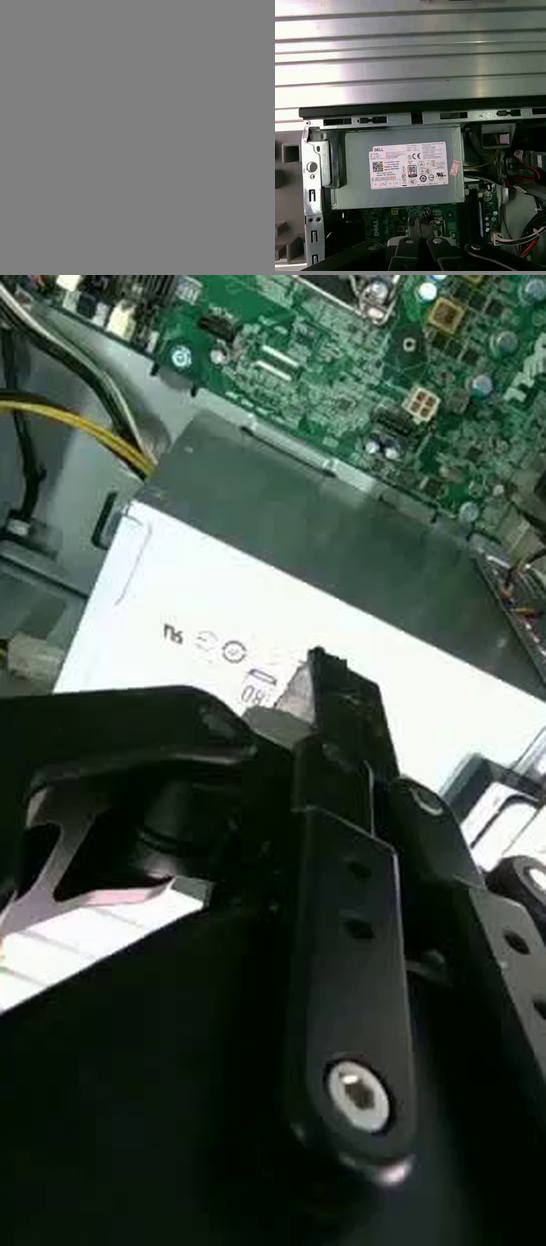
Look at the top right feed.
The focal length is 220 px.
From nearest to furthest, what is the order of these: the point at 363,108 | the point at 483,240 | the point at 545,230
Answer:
the point at 363,108
the point at 545,230
the point at 483,240

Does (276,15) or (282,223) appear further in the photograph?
(276,15)

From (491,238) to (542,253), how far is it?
0.118 metres

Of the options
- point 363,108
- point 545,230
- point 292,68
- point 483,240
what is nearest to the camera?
point 363,108

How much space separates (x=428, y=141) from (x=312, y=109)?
0.377 feet

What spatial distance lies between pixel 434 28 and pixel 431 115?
0.242 metres

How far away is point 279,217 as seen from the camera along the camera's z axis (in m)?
0.360

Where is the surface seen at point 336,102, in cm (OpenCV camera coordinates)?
(-12.5, -5.6, 37.7)

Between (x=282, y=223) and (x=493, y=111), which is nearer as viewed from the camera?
(x=493, y=111)

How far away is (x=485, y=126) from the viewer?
0.229 meters

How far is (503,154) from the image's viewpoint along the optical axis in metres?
0.372

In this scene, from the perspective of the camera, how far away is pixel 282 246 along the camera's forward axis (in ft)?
1.146

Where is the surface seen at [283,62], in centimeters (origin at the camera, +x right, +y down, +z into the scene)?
(-21.7, -12.5, 37.6)

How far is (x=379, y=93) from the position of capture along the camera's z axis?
0.381m

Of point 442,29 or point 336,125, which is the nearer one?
point 336,125

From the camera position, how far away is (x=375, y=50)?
15.10 inches

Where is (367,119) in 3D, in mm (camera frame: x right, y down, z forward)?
(-41, -15, 212)

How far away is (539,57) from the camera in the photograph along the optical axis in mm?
398

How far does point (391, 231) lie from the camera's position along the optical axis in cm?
35.6

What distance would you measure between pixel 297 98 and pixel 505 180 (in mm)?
374

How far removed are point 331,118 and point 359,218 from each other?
159 millimetres

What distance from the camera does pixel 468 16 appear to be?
15.56 inches

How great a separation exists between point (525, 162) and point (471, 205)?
0.108 metres
